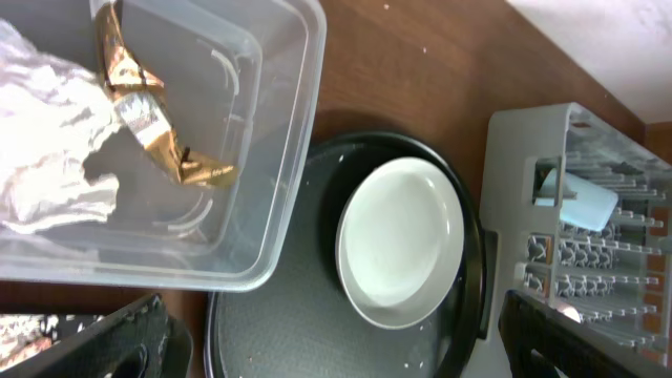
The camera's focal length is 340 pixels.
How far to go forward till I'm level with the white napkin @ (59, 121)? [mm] 129 millimeters
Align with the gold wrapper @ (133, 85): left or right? Left
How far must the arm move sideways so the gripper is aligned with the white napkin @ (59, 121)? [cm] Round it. Left: 17 centimeters
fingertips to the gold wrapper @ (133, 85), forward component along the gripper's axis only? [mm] 153 millimeters
